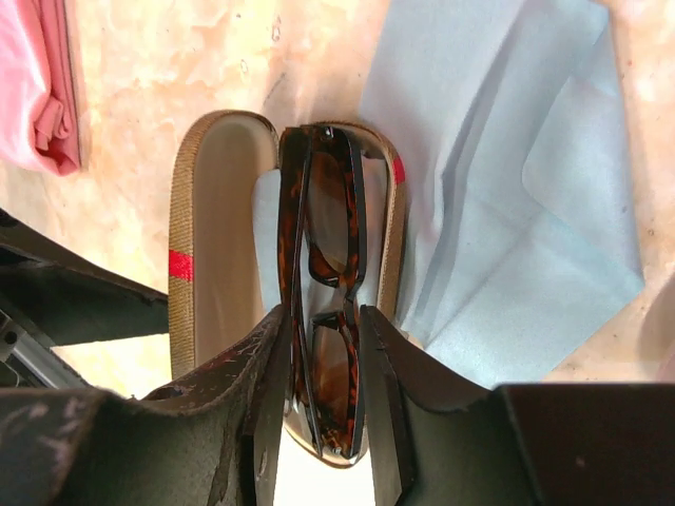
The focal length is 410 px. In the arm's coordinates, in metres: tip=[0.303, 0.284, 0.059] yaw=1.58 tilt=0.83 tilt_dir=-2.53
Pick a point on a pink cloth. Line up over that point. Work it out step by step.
Pink cloth: pixel (38, 120)
Spot straight below the gripper: (352, 298)
Gap right in the image: about -0.236 m
Gap up in the image: about 0.078 m
Image right, in the arm's axes = (cos(yaw), sin(yaw)) = (cos(1.58), sin(1.58)) = (-0.009, 1.000)
Image up, in the arm's axes = (-sin(yaw), cos(yaw)) = (-1.000, -0.009)
Move = gap right * image right + gap up * image up = -0.236 * (-0.009, 1.000) + 0.078 * (-1.000, -0.009) = (-0.076, -0.237) m
Goal = tip + move = (0.303, 0.284) + (-0.076, -0.237) = (0.227, 0.047) m
Length of the move = sqrt((-0.076)^2 + (-0.237)^2) = 0.249 m
Already lined up (within 0.02 m)? 0.249 >= 0.02, so no
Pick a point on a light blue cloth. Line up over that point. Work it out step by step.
Light blue cloth: pixel (493, 95)
Spot straight below the gripper: (352, 298)
Gap right in the image: about 0.043 m
Gap up in the image: about 0.077 m
Image right, in the arm's axes = (cos(yaw), sin(yaw)) = (cos(1.58), sin(1.58)) = (-0.009, 1.000)
Image up, in the arm's axes = (-sin(yaw), cos(yaw)) = (-1.000, -0.009)
Move = gap right * image right + gap up * image up = 0.043 * (-0.009, 1.000) + 0.077 * (-1.000, -0.009) = (-0.077, 0.042) m
Goal = tip + move = (0.303, 0.284) + (-0.077, 0.042) = (0.226, 0.326) m
Length of the move = sqrt((-0.077)^2 + 0.042^2) = 0.088 m
Already lined up (within 0.02 m)? 0.088 >= 0.02, so no
